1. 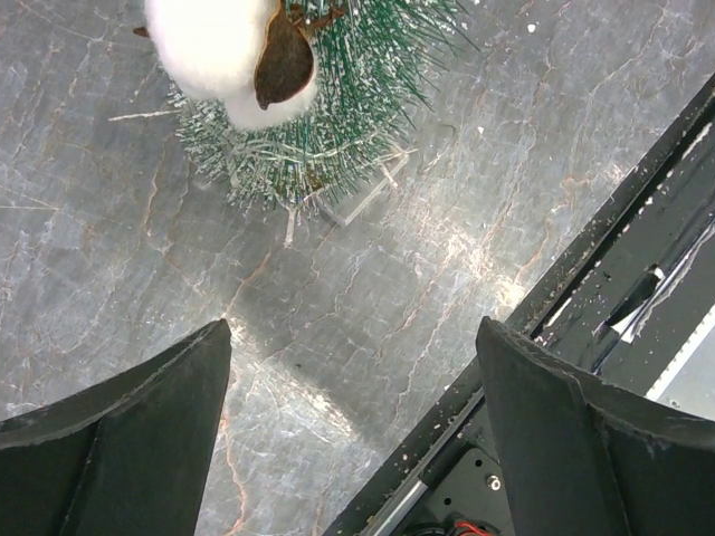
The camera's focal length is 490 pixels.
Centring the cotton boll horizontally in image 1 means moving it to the right.
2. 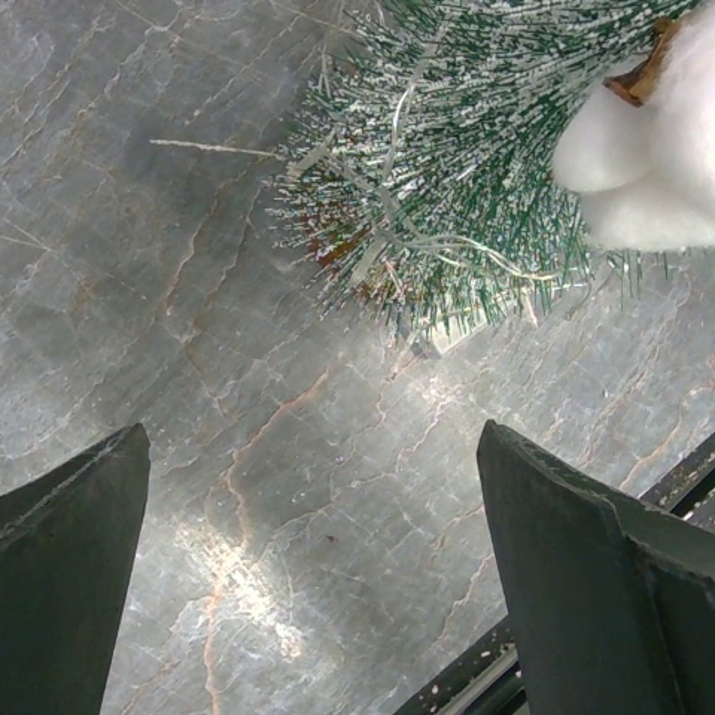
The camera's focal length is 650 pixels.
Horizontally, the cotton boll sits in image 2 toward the right.
